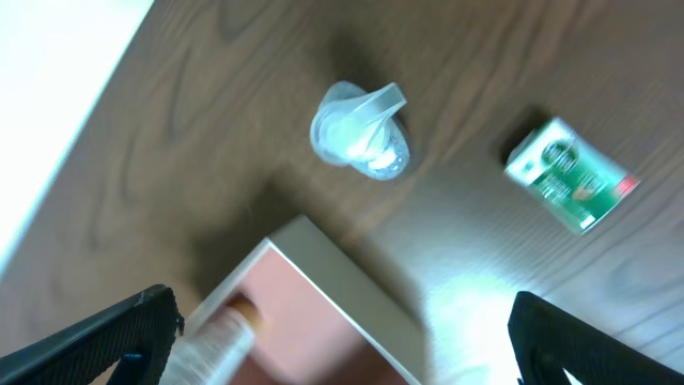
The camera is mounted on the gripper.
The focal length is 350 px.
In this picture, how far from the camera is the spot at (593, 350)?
I'd estimate 2.5 inches.

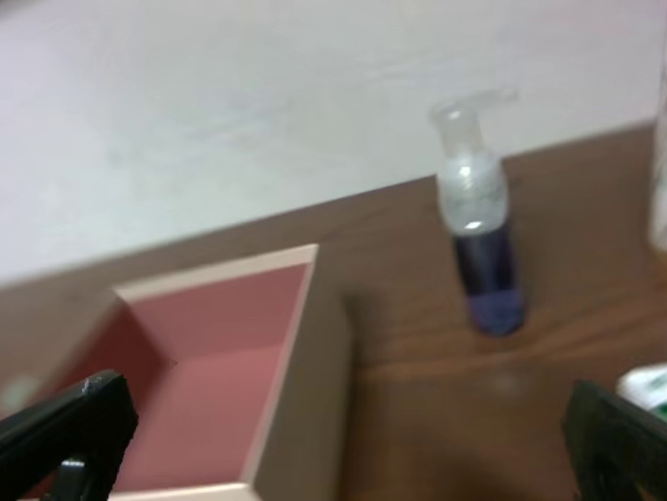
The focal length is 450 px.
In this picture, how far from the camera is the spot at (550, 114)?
I'd estimate 21.0 inches.

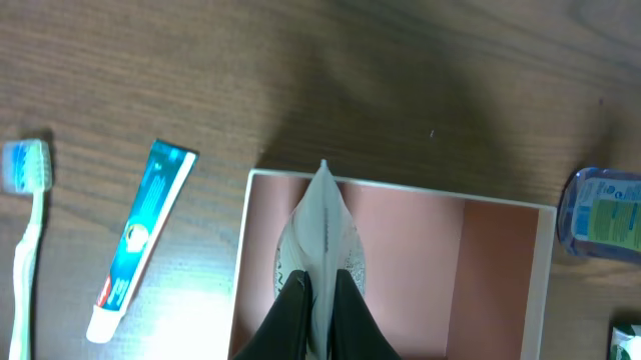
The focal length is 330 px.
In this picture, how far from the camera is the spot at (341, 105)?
I'd estimate 10.7 inches.

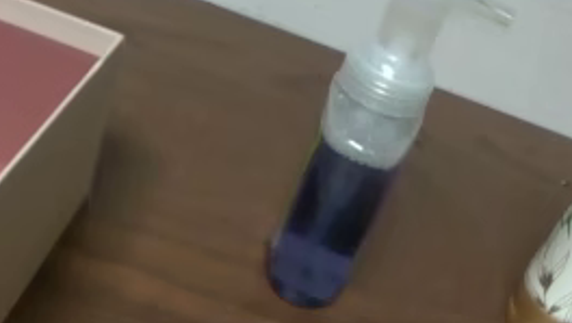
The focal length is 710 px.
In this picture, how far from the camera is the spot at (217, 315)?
I'd estimate 13.0 inches.

